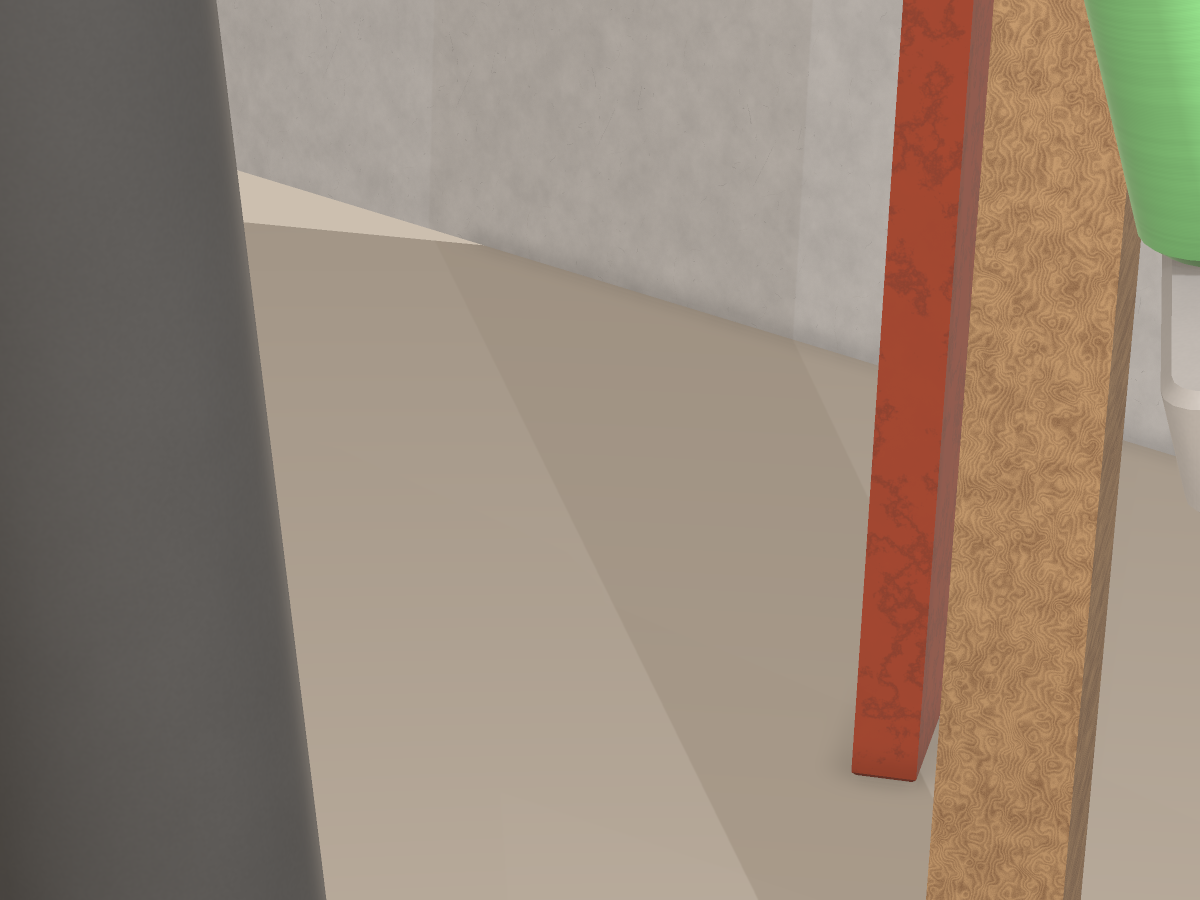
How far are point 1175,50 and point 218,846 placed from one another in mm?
251

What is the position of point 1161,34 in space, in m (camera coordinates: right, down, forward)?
(0.104, -0.077, 0.613)

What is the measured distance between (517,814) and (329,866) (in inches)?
8.30

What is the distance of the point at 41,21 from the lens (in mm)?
419

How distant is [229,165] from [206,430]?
0.119 ft

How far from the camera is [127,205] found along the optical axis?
0.432m

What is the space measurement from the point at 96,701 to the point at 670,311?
4396 mm

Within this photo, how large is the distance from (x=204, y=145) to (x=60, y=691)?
0.078m

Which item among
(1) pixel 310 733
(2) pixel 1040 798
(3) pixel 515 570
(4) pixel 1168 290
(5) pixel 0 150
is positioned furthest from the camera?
(3) pixel 515 570

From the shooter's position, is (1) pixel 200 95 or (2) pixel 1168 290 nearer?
(1) pixel 200 95

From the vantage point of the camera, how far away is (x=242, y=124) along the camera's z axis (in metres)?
5.560

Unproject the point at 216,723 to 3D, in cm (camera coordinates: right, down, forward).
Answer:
(-5.4, 3.8, 46.4)

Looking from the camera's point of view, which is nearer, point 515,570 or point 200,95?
point 200,95

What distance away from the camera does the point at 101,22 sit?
1.387 ft

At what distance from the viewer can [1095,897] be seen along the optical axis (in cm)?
299.1

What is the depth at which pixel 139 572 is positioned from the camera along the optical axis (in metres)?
0.450

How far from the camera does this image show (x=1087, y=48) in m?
2.200

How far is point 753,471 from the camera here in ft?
13.571

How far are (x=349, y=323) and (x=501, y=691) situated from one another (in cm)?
139.8

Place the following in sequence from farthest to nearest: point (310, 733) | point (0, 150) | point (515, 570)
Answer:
point (515, 570) → point (310, 733) → point (0, 150)

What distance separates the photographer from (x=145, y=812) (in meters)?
0.463

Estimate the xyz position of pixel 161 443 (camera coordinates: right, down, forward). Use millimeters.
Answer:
(-59, -1, 446)
